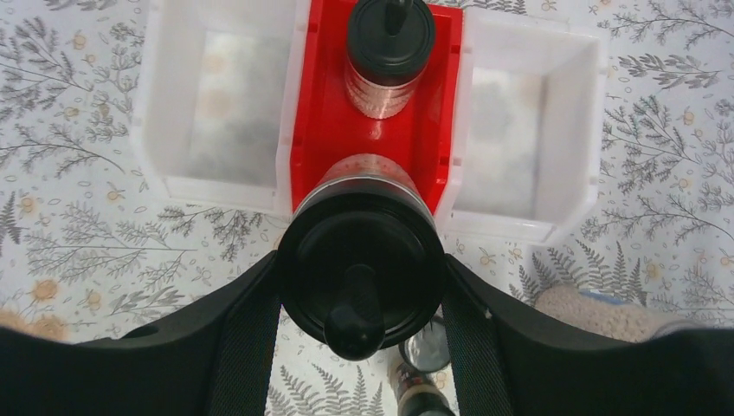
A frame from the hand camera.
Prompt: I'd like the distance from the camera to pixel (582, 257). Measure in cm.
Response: 37.1

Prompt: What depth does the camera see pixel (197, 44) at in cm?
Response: 34.1

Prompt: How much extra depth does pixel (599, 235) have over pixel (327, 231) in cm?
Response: 24.7

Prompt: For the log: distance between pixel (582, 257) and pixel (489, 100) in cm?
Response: 18.2

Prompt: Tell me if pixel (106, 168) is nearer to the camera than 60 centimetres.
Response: Yes

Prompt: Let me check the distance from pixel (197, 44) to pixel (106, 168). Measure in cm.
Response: 14.6

